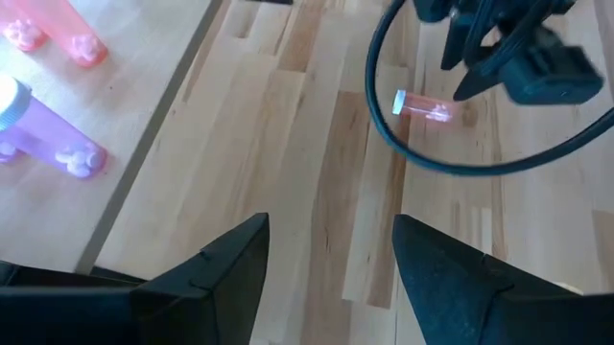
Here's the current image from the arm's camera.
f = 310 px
1. On which side of the white ribbed cap at [15, 92], right or left as the camera sees it, should a brace go so it doesn't tip when the gripper pulls it sideways?
[A] left
[B] right
B
2. To grab the pink medicine bottle at [22, 33], should the gripper head right or left in the camera's view?
[A] left
[B] right
A
3. Would someone who claims the white ribbed cap at [15, 92] lies right of the image centre be mistaken?
[A] no
[B] yes
B
4. If the image is split into two equal columns numbered 0 and 1 from the left, which holds the pink medicine bottle at [22, 33], column 0 or column 1?
[A] column 1
[B] column 0
B
5. If a horizontal line sweeps up the photo from its bottom edge, which would it touch first, the white ribbed cap at [15, 92] or the pink medicine bottle at [22, 33]?
[A] the white ribbed cap
[B] the pink medicine bottle
A
